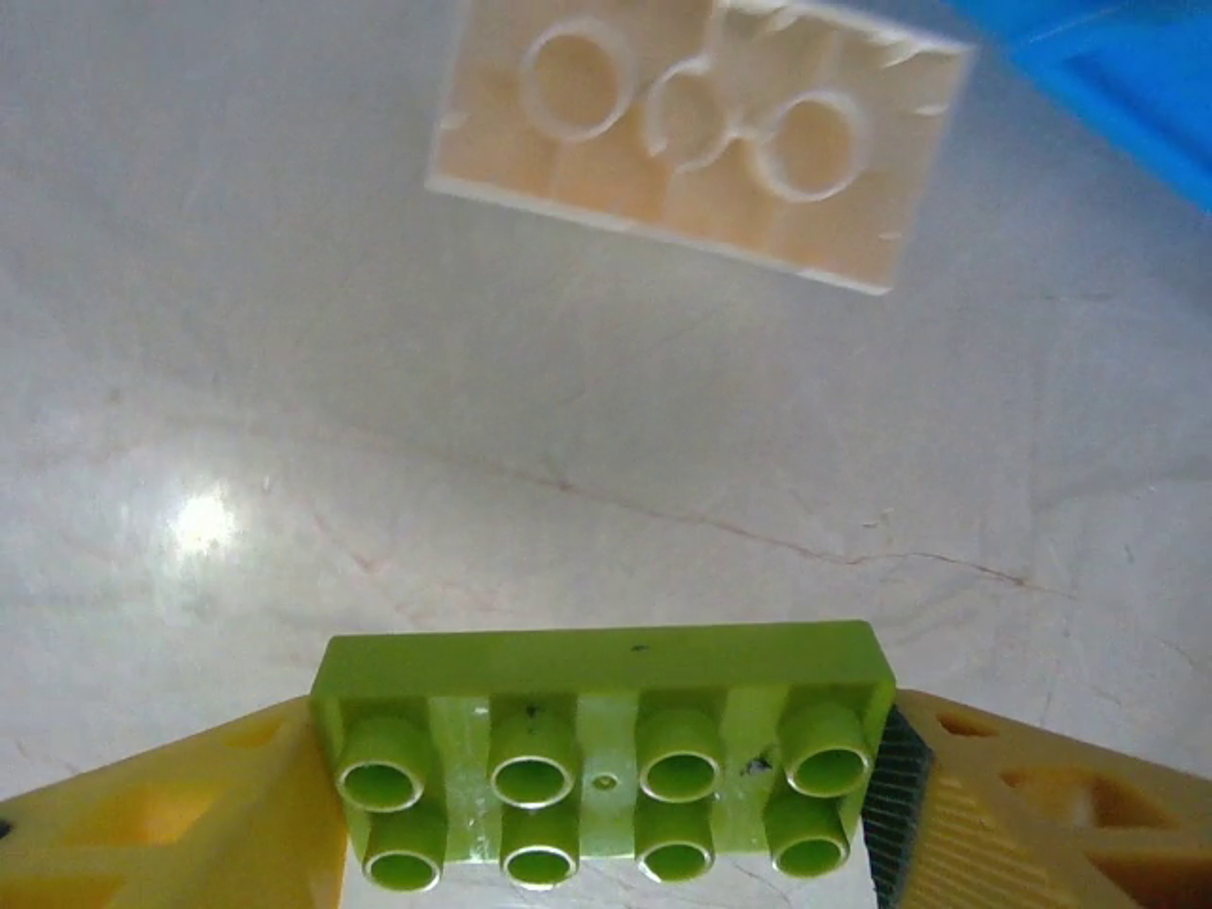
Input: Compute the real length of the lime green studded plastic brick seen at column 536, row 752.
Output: Approx. 58 millimeters
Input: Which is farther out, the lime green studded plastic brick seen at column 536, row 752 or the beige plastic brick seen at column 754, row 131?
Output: The beige plastic brick
